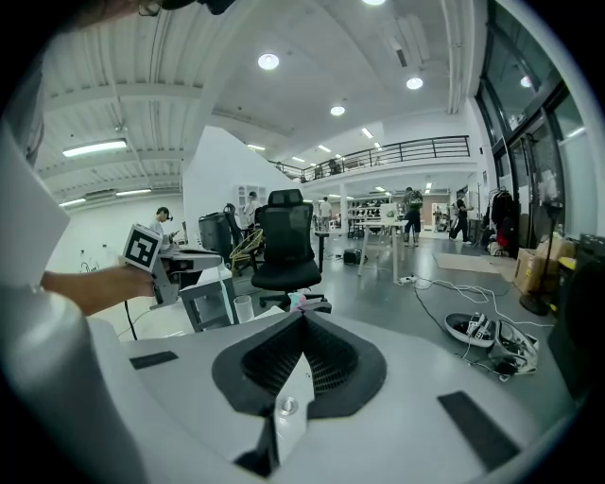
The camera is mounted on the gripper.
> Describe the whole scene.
This is a wide fisheye view of a spacious indoor workshop with white walls, ceiling lights and a railed upper level. Several people stand in the background among tables and equipment, and cables lie on the grey floor. Part of a gripper fills the foreground, and an arm reaches in from the left by a device with a black-and-white square marker.
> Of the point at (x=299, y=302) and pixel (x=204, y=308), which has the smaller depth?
the point at (x=299, y=302)
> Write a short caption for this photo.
A fisheye view from a gripper shows a large, bright workshop with people working in the background.
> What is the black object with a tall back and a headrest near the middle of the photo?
It is an office chair.
